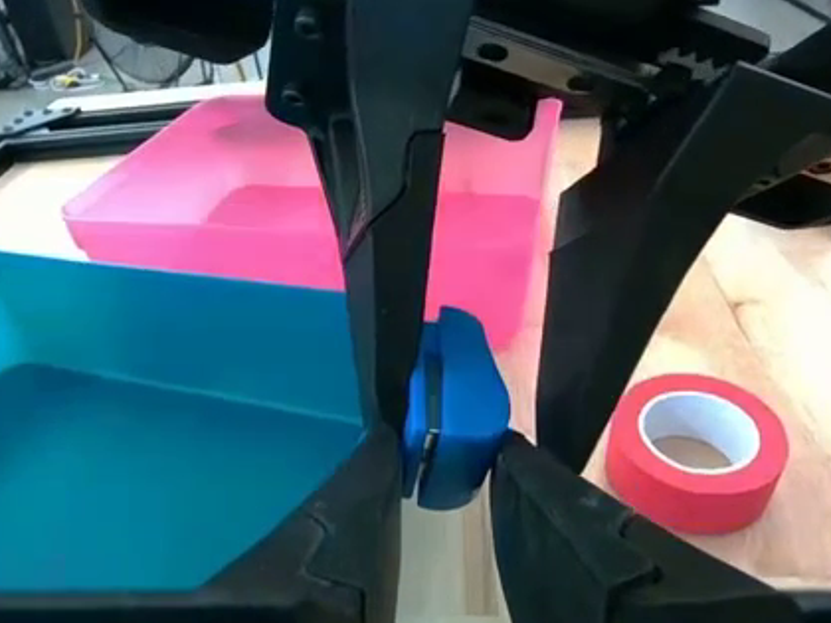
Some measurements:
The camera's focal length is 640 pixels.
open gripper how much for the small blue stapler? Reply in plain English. To fit around the small blue stapler, the fingers should spread 1.6 centimetres.
